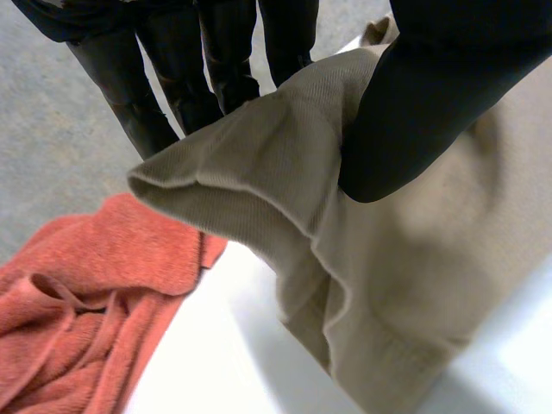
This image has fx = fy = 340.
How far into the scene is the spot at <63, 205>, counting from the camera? ~57.9 centimeters.
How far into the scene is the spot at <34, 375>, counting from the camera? ~23.9 centimeters.
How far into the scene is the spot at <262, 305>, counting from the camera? ~24.4 centimeters.
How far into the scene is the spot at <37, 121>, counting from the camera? ~52.9 centimeters.
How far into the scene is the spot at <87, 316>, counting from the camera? ~27.7 centimeters.
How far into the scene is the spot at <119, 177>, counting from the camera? ~60.2 centimeters.
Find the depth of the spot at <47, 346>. ~25.2 centimeters.
